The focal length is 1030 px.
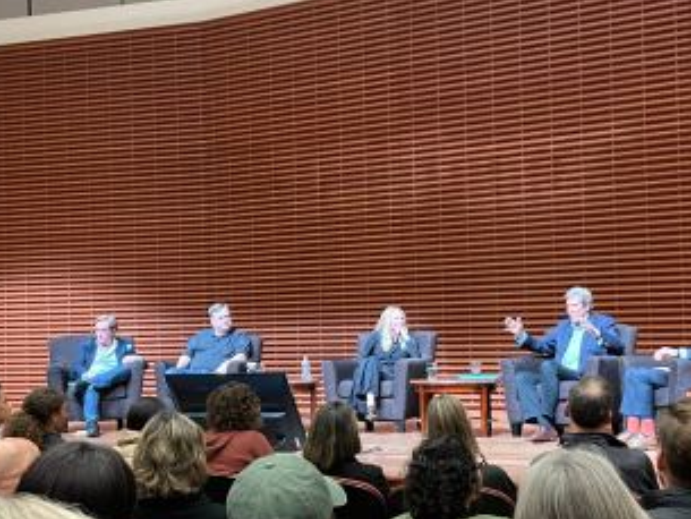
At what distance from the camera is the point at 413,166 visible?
32.5ft

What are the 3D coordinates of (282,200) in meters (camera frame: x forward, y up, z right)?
(10.50, 0.59, -0.64)

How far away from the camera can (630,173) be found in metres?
8.93

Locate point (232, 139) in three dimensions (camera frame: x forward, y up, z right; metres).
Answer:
(10.79, 1.24, -1.18)

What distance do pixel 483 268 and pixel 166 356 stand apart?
11.7ft

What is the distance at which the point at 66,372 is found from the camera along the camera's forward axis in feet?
31.6

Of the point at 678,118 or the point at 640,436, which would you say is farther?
the point at 678,118

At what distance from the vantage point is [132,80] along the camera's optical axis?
441 inches

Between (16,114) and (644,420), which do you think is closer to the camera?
(644,420)

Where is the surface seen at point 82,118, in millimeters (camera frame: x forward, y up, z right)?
(11378, 1526, -2872)

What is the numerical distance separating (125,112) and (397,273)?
361 cm

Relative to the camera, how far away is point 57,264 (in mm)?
11333

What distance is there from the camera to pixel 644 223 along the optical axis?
887cm

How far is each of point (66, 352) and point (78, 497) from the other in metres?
7.61

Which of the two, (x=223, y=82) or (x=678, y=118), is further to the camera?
(x=223, y=82)

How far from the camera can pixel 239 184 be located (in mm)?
10723

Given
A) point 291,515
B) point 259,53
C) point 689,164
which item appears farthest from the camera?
point 259,53

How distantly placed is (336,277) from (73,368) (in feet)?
8.74

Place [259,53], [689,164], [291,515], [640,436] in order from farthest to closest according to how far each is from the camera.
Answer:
1. [259,53]
2. [689,164]
3. [640,436]
4. [291,515]

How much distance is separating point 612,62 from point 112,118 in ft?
17.6

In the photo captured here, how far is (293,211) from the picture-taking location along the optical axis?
1043 cm

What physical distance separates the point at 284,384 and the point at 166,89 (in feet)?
17.4

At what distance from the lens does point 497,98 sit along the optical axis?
957 cm
